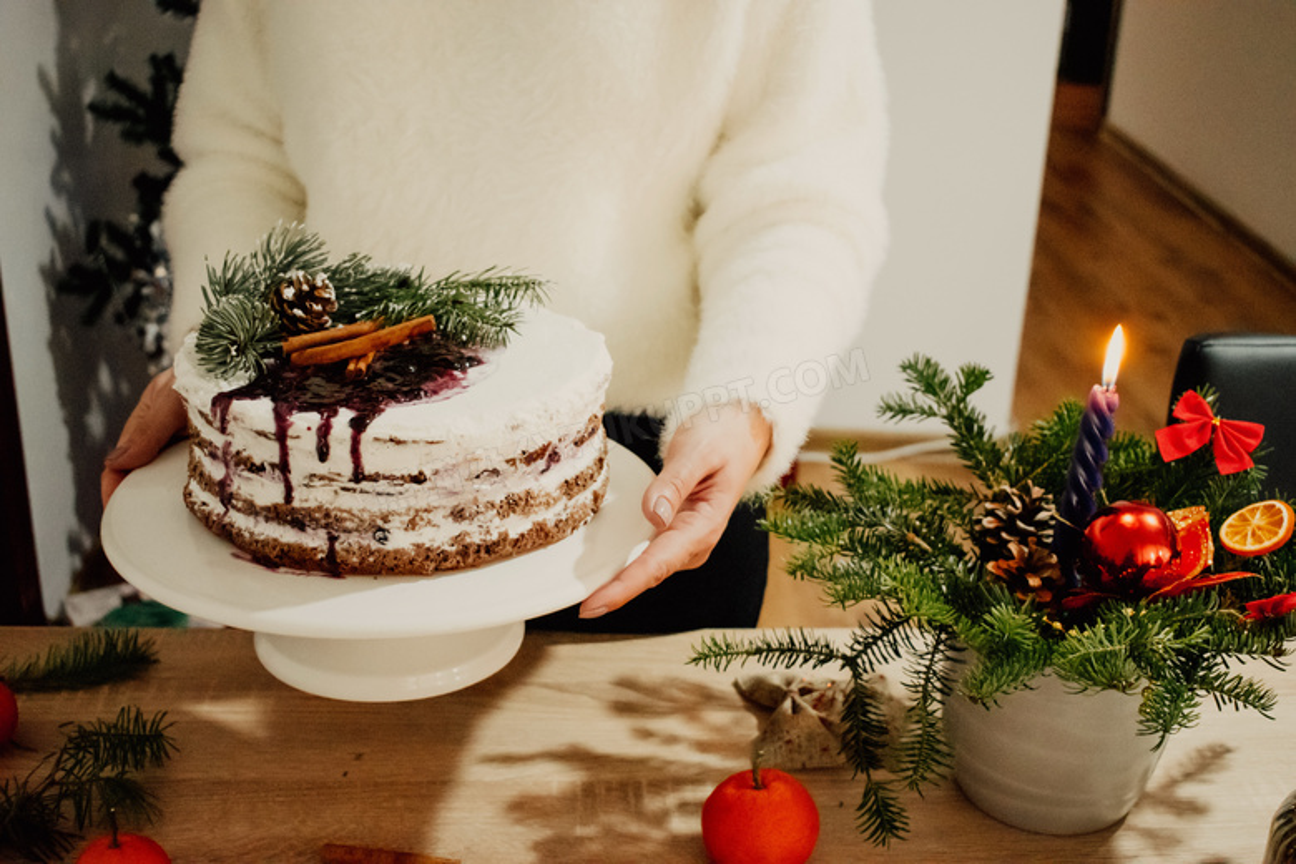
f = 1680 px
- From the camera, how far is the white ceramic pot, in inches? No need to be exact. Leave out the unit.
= 37
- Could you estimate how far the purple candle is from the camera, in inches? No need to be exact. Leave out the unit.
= 36
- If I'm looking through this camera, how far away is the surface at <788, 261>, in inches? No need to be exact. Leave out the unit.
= 44
